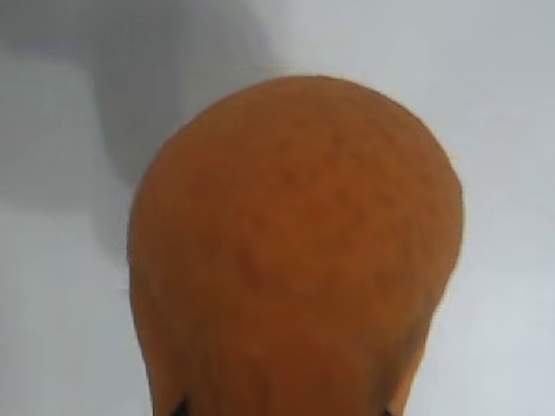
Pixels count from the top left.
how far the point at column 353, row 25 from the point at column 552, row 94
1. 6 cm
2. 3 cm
1
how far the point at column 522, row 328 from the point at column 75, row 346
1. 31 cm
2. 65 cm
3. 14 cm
3
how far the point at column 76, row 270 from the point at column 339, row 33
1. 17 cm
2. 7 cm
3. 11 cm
3
